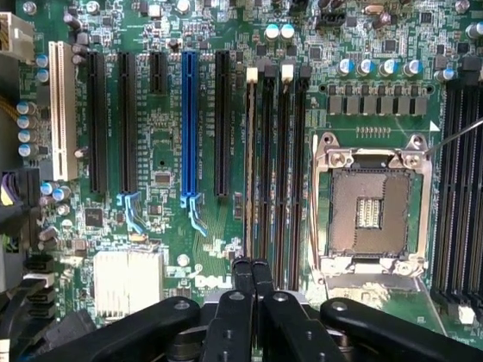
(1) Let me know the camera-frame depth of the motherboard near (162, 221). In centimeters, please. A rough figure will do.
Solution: 23 cm
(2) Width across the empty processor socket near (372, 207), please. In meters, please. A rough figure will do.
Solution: 0.05 m
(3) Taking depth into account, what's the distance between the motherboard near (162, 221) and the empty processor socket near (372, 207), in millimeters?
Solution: 137 mm
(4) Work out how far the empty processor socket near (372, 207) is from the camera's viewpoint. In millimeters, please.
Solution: 217 mm
